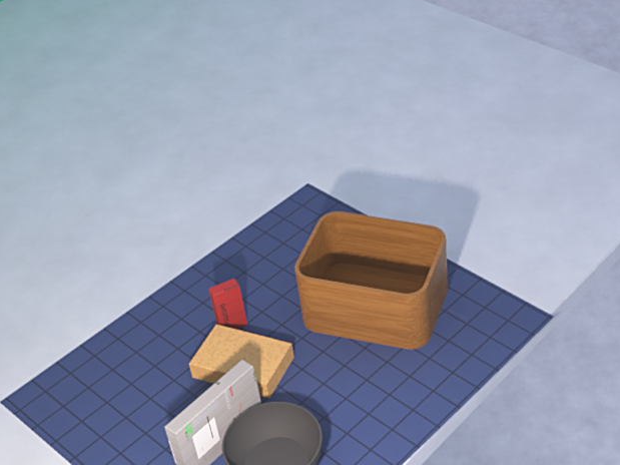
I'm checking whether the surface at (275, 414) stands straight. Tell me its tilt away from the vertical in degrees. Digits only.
17
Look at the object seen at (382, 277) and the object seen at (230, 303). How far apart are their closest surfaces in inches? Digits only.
2.4
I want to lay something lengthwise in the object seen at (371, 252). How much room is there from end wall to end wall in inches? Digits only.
5.3
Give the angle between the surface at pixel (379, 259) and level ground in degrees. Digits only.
90
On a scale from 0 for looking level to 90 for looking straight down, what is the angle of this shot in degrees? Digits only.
41
